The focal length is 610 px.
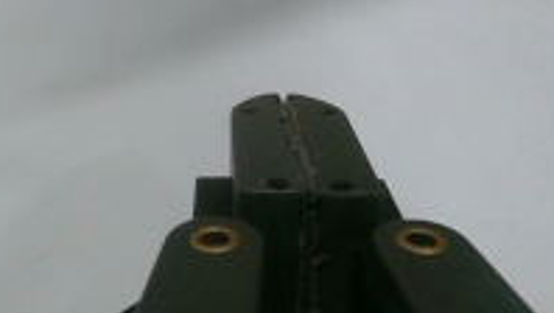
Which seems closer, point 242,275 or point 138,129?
point 242,275

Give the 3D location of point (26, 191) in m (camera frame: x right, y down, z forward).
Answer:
(-0.054, 0.008, 0.129)

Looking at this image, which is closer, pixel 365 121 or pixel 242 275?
pixel 242 275

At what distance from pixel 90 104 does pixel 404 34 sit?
84mm

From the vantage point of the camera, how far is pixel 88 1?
0.16 meters

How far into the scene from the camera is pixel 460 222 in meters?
0.14

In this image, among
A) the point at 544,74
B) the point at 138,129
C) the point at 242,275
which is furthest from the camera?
the point at 544,74

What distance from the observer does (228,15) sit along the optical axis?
16.1 centimetres

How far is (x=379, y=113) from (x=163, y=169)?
0.05 metres

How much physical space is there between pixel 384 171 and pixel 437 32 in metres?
0.05

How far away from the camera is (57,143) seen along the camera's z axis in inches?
5.34

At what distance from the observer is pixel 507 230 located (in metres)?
0.14

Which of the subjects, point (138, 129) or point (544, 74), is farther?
point (544, 74)

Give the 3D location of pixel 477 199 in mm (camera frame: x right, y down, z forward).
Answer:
(46, 10, 143)

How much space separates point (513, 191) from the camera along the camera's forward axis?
14.5 cm

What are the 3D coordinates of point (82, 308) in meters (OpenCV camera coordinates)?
(-0.039, 0.030, 0.119)

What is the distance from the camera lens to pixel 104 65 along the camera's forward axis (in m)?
0.15

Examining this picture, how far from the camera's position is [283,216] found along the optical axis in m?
0.08

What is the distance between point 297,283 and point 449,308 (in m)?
0.02

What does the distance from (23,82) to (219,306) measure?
0.336ft

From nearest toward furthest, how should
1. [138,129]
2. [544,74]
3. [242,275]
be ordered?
1. [242,275]
2. [138,129]
3. [544,74]

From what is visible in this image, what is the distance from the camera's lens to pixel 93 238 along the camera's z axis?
126 millimetres

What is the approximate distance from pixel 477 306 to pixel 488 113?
100mm
